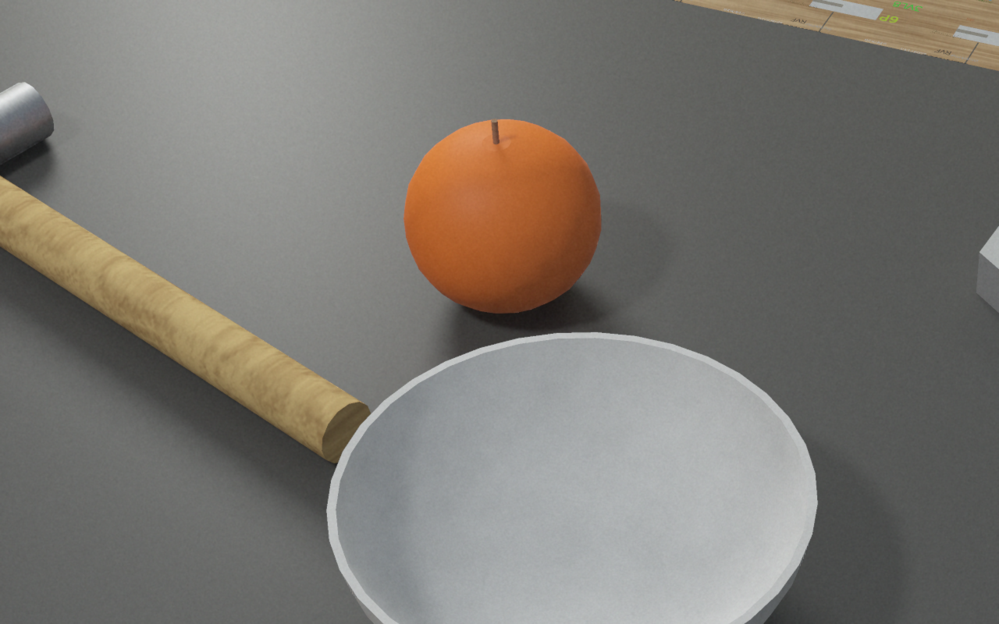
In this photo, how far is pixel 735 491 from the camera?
78.1 centimetres

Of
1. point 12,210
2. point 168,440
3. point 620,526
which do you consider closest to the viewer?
point 620,526

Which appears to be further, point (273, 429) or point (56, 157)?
point (56, 157)

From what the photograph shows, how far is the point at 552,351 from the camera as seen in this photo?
80.4cm

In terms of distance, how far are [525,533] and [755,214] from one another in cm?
20.3

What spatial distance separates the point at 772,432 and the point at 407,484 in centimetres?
12.7

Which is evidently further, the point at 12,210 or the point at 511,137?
the point at 12,210

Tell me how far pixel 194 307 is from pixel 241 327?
0.071 ft

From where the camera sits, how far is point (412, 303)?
0.90 metres

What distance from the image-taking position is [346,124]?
3.283ft

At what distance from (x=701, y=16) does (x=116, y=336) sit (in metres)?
0.32

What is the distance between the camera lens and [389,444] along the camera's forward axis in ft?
2.57

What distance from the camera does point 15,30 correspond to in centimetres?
108.0

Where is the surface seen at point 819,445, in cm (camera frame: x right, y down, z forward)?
(11.6, 4.9, 82.4)

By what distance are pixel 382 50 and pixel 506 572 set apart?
34.1 centimetres

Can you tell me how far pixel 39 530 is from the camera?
82.0cm

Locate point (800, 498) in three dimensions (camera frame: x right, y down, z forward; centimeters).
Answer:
(9.9, 6.1, 74.5)

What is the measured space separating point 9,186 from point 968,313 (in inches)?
15.49

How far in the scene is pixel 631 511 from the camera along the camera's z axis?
2.619 ft

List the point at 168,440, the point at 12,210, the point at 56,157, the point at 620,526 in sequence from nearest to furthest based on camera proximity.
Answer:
the point at 620,526, the point at 168,440, the point at 12,210, the point at 56,157

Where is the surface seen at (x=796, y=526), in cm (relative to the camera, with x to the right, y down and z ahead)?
(9.7, 7.0, 74.2)

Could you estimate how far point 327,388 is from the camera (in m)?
0.83

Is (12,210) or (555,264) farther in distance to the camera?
(12,210)
